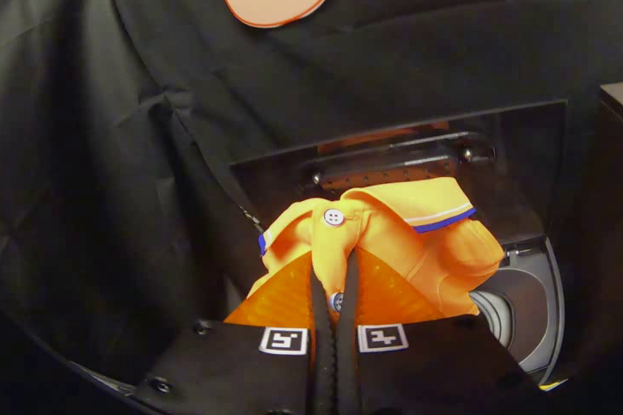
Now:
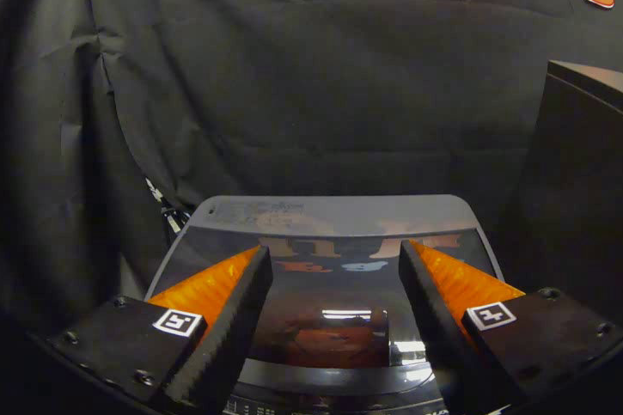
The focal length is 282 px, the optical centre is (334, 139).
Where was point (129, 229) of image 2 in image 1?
[235, 254]
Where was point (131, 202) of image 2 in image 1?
[231, 230]
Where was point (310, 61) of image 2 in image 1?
[377, 85]
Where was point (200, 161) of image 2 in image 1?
[287, 184]
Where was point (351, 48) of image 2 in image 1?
[413, 67]
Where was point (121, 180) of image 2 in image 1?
[222, 214]
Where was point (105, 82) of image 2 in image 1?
[185, 135]
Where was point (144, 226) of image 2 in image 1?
[246, 248]
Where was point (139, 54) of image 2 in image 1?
[209, 103]
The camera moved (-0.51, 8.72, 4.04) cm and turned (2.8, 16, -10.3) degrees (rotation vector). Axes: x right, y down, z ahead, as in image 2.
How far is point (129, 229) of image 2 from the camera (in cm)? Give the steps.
Match in image 1: (235, 254)
Lens distortion: too large to triangulate
Depth by eye: about 67.6 cm
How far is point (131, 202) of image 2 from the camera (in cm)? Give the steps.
Match in image 1: (231, 230)
Lens distortion: too large to triangulate
Depth by eye: about 67.2 cm
